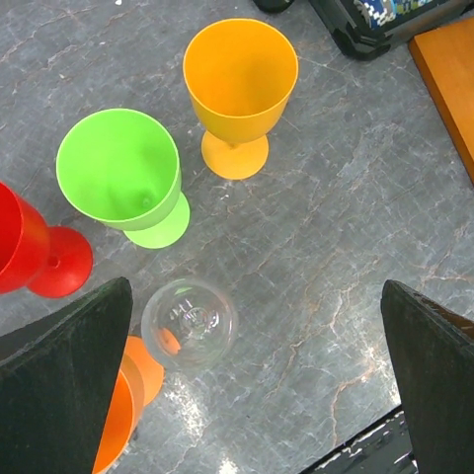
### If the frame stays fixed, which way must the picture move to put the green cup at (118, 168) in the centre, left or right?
right

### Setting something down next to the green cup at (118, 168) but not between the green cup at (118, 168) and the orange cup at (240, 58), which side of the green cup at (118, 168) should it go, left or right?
left

